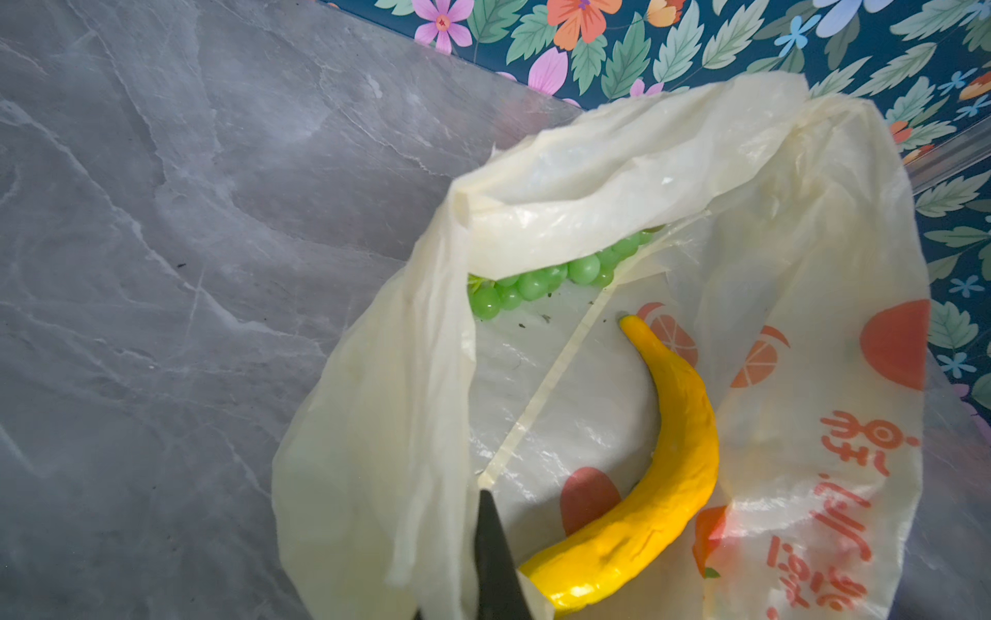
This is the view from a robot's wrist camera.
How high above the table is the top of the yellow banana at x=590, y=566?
Around 3.7 cm
